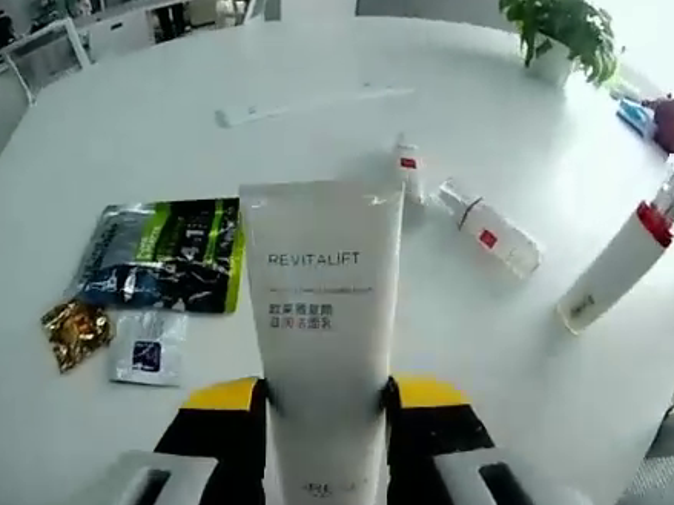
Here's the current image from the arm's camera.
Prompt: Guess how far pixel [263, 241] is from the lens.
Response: Approximately 3in

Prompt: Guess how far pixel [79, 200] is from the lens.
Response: Approximately 11in

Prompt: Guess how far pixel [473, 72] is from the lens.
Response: Approximately 24in

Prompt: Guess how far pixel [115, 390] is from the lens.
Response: Approximately 7in

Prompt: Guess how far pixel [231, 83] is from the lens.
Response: Approximately 19in

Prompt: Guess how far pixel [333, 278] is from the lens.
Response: Approximately 4in

